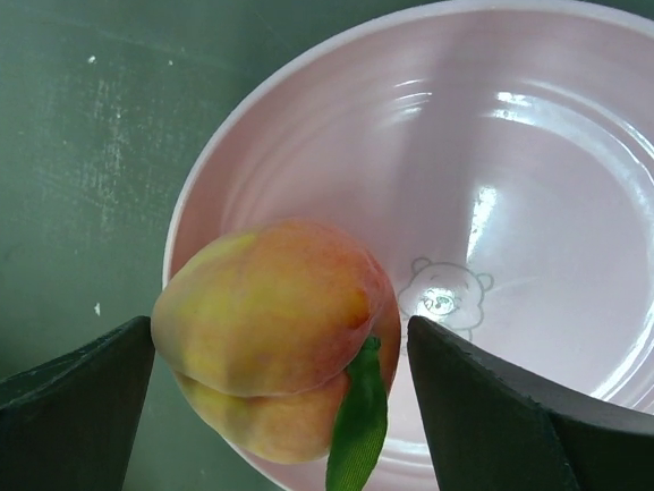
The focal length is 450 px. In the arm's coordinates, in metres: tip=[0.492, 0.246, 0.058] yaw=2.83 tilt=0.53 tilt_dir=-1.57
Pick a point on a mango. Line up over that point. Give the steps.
Mango: pixel (263, 313)
Spot straight below the gripper: (280, 325)
Gap right in the image: about 0.002 m
Gap up in the image: about 0.021 m
Image right, in the arm's axes = (cos(yaw), sin(yaw)) = (cos(2.83), sin(2.83)) = (-0.952, 0.307)
Image up, in the arm's axes = (-sin(yaw), cos(yaw)) = (-0.307, -0.952)
Move = gap right * image right + gap up * image up = 0.002 * (-0.952, 0.307) + 0.021 * (-0.307, -0.952) = (-0.008, -0.019) m
New position = tip + move = (0.492, 0.246) + (-0.008, -0.019) = (0.484, 0.227) m
Distance to move = sqrt((-0.008)^2 + (-0.019)^2) = 0.021 m
Lined up before the move (within 0.02 m)? 0.021 >= 0.02, so no
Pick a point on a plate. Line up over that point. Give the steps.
Plate: pixel (529, 149)
Spot straight below the gripper: (280, 325)
Gap right in the image: about 0.075 m
Gap up in the image: about 0.058 m
Image right, in the arm's axes = (cos(yaw), sin(yaw)) = (cos(2.83), sin(2.83)) = (-0.952, 0.307)
Image up, in the arm's axes = (-sin(yaw), cos(yaw)) = (-0.307, -0.952)
Move = gap right * image right + gap up * image up = 0.075 * (-0.952, 0.307) + 0.058 * (-0.307, -0.952) = (-0.089, -0.032) m
New position = tip + move = (0.492, 0.246) + (-0.089, -0.032) = (0.403, 0.214) m
Distance to move = sqrt((-0.089)^2 + (-0.032)^2) = 0.095 m
Lined up before the move (within 0.02 m)? 0.095 >= 0.02, so no
